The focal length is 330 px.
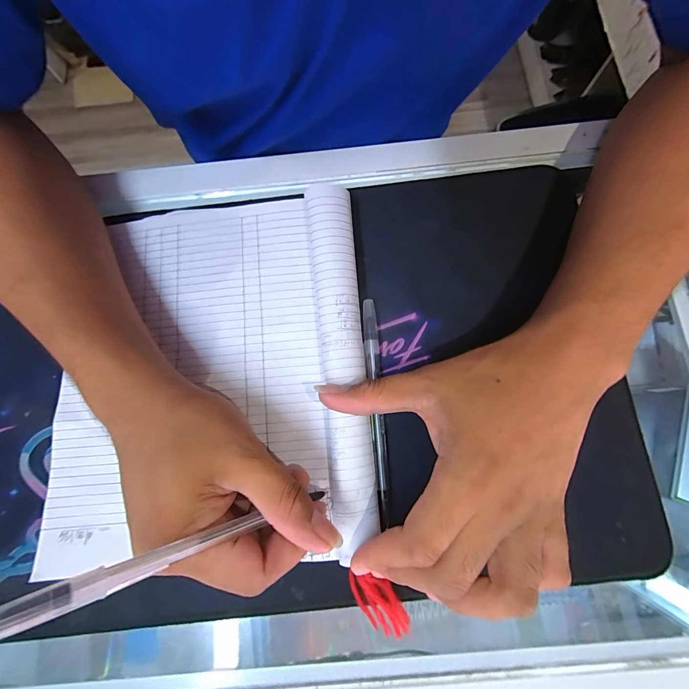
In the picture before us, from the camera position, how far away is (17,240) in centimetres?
19.2

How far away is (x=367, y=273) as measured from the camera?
0.843 ft

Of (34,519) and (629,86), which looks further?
(629,86)

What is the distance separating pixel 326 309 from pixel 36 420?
22.2 cm

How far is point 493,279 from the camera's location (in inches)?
9.84

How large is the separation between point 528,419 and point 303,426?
13.4cm

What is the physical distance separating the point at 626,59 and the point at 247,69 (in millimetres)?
956

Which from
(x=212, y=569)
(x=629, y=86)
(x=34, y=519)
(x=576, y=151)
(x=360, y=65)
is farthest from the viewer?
(x=629, y=86)

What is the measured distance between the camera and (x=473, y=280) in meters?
0.25

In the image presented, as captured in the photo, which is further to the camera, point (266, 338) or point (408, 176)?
point (408, 176)

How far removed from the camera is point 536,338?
0.19m

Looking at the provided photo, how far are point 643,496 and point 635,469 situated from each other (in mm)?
16

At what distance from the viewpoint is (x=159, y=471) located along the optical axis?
6.03 inches

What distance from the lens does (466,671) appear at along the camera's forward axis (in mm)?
203

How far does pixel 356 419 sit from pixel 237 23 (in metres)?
0.22

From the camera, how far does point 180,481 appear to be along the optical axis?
0.504 ft

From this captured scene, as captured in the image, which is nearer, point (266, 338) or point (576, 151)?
point (266, 338)

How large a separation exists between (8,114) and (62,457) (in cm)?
23.3

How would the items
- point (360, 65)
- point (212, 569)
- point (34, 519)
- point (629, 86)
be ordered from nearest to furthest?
point (212, 569), point (360, 65), point (34, 519), point (629, 86)

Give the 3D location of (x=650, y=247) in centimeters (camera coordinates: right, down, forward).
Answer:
(17.1, -5.4, 18.5)

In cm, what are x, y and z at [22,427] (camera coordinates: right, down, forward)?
(-22.8, 5.9, 23.5)

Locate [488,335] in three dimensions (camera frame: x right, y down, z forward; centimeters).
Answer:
(10.4, -0.7, 24.1)

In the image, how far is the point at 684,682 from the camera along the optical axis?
0.19m
